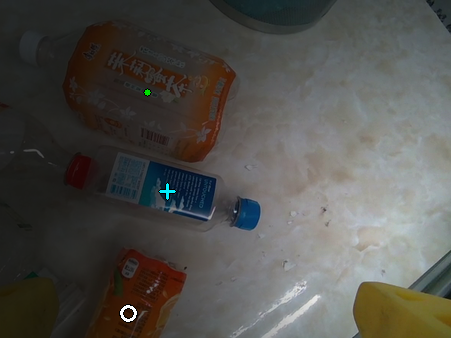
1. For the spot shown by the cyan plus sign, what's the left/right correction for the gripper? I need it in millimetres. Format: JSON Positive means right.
{"right_mm": -33}
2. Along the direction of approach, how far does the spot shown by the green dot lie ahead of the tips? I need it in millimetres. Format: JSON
{"result_mm": 196}
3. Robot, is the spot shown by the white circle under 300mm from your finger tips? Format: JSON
{"result": true}
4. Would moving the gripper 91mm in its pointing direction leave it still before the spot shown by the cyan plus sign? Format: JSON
{"result": true}
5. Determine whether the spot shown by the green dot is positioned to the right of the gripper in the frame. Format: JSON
{"result": false}
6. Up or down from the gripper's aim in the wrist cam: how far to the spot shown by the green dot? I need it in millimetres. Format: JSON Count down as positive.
{"down_mm": -31}
